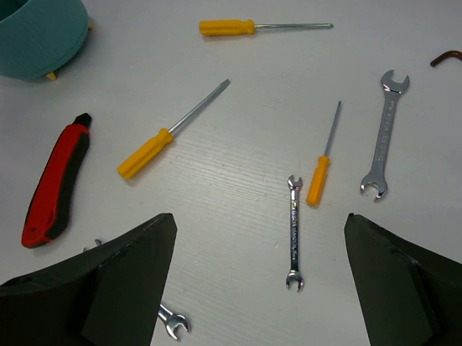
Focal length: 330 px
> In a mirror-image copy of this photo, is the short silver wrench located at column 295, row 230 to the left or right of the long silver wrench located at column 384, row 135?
right
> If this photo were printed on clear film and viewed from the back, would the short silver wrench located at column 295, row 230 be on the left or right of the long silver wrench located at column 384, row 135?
right
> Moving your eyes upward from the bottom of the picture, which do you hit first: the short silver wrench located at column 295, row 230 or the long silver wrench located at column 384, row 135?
the short silver wrench
